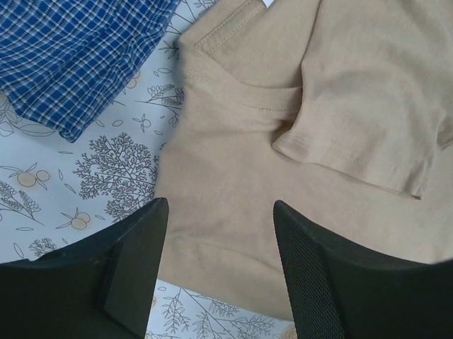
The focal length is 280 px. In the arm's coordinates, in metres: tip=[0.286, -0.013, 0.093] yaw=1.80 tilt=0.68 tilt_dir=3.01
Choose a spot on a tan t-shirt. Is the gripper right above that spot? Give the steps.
Tan t-shirt: at (347, 147)
Spot straight below the gripper: (193, 171)
Gap right in the picture ≈ 0.131 m
Gap up in the picture ≈ 0.017 m
Picture right, in the arm's axes = (cos(yaw), sin(yaw)) = (cos(1.80), sin(1.80)) = (-0.227, 0.974)
Picture up, in the arm's axes = (-sin(yaw), cos(yaw)) = (-0.974, -0.227)
Move = gap right * picture right + gap up * picture up = 0.131 * (-0.227, 0.974) + 0.017 * (-0.974, -0.227) = (-0.046, 0.124) m
Goal = tip + move = (0.286, -0.013) + (-0.046, 0.124) = (0.240, 0.111) m
Length of the move = sqrt((-0.046)^2 + 0.124^2) = 0.132 m
Lined up (within 0.02 m)? 0.132 >= 0.02, so no
